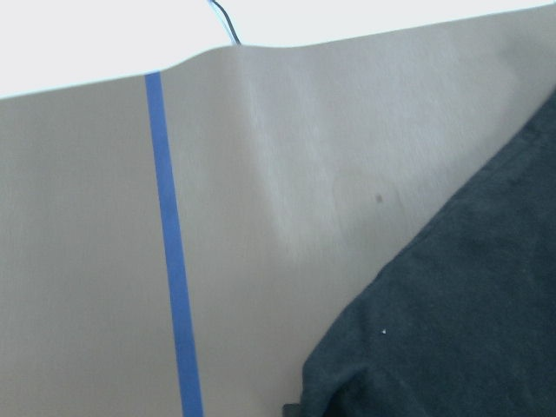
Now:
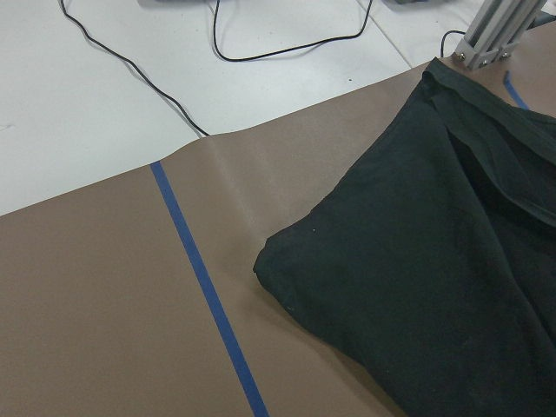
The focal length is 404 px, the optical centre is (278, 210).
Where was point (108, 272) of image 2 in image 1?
[45, 221]
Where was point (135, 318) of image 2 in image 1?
[64, 300]
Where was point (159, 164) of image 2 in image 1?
[158, 78]
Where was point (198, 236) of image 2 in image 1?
[187, 196]
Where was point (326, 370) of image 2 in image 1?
out of view
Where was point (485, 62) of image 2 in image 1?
out of view
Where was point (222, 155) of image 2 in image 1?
[254, 80]
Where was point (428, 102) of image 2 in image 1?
out of view
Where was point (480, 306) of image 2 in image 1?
out of view
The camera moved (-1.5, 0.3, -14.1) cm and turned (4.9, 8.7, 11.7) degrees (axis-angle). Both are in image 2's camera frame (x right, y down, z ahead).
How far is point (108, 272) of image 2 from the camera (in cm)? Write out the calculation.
Same point in image 1: (45, 221)
Lens distortion: small
With the camera's turn undone = (45, 221) rotated by (-4.9, -8.7, -11.7) degrees = (-36, 318)
Parallax in x = -36 − 108 = -144 px
Pixels from centre = -36 − 278 = -314 px
Depth = (focal length × move right − pixels from centre × move ahead) ÷ parallax = (404 × (-1.5) − (-314) × (-14.1)) ÷ (-144) = (-606 − 4427.4) ÷ (-144) = -5033.4 ÷ (-144) = 35.0 cm
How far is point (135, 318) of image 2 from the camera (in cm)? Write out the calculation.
Same point in image 1: (64, 300)
Lens distortion: small
With the camera's turn undone = (64, 300) rotated by (-4.9, -8.7, -11.7) degrees = (1, 402)
Parallax in x = 1 − 135 = -134 px
Pixels from centre = 1 − 278 = -277 px
Depth = (focal length × move right − pixels from centre × move ahead) ÷ parallax = (404 × (-1.5) − (-277) × (-14.1)) ÷ (-134) = (-606 − 3905.7) ÷ (-134) = -4511.7 ÷ (-134) = 33.7 cm
